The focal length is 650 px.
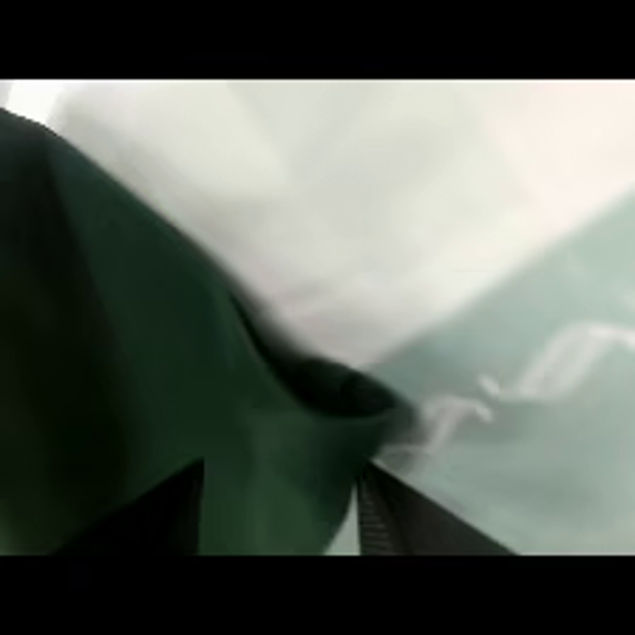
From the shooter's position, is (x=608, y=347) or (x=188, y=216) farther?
(x=188, y=216)

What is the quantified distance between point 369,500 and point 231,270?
0.072 m

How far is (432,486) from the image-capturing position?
0.167 m

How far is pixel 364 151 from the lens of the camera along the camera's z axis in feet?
0.449

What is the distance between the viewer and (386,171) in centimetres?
13.6

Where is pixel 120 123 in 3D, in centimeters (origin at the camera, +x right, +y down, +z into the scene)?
(-4.1, -6.1, 17.3)

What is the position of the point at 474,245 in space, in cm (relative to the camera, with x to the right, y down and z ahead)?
(4.0, -2.2, 13.2)

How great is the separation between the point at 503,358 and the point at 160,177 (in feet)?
0.327

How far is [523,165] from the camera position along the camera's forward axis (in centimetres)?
12.0

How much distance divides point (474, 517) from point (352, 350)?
0.169 ft

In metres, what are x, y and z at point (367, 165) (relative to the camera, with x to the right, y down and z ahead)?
(0.019, -0.040, 0.138)

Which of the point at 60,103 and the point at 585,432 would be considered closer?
the point at 585,432

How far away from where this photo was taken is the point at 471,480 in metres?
0.159

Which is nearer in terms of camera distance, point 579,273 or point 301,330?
point 579,273

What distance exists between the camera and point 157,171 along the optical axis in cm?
17.4

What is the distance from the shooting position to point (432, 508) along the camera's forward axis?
0.157m

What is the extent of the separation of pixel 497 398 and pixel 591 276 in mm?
35

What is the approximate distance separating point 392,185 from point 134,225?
0.270ft

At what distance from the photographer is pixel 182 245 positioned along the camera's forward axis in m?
0.179

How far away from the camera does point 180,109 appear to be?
6.30 inches

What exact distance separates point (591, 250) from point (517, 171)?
0.020m
